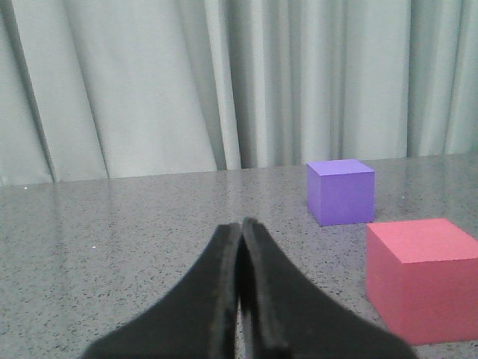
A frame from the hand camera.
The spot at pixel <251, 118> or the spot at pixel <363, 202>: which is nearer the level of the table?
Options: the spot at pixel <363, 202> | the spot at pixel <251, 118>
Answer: the spot at pixel <363, 202>
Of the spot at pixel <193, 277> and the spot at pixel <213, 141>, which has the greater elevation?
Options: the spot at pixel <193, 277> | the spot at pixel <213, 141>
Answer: the spot at pixel <193, 277>
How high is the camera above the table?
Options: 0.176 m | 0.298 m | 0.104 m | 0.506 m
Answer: 0.176 m
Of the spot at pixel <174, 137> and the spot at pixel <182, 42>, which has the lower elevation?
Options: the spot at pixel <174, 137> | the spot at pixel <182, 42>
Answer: the spot at pixel <174, 137>
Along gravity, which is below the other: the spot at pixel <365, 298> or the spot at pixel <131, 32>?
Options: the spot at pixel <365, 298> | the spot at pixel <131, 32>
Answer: the spot at pixel <365, 298>
